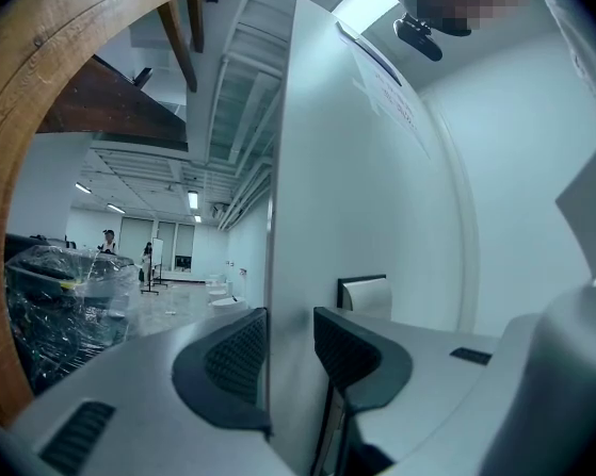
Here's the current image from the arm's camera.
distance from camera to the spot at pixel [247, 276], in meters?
3.09
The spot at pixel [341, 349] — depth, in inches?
3
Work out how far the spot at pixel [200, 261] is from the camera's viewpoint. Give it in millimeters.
3551
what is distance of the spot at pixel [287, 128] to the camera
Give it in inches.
5
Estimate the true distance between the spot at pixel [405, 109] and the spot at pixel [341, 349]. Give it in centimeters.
54
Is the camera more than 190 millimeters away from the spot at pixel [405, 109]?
Yes.
